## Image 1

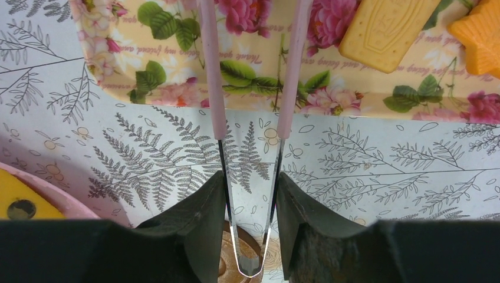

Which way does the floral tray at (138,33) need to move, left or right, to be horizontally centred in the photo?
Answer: right
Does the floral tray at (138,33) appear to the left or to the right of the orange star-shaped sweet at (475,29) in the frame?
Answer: left
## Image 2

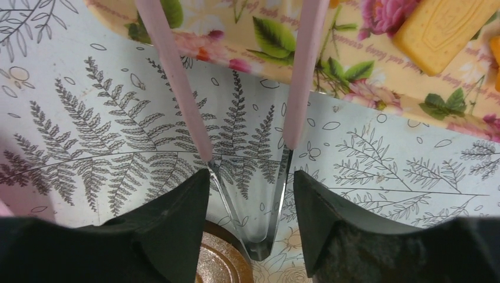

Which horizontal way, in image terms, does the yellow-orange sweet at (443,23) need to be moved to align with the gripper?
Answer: left
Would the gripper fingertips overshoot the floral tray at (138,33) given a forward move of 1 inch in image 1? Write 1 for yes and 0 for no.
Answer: 0
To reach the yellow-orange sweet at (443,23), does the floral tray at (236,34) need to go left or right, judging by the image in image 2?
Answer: right
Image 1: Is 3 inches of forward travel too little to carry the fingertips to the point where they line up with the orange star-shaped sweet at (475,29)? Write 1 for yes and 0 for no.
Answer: 0
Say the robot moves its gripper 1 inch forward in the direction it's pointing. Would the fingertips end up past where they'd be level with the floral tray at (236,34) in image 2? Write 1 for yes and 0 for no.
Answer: 0
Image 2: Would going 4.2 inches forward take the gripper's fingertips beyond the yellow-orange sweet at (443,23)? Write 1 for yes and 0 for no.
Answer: 1
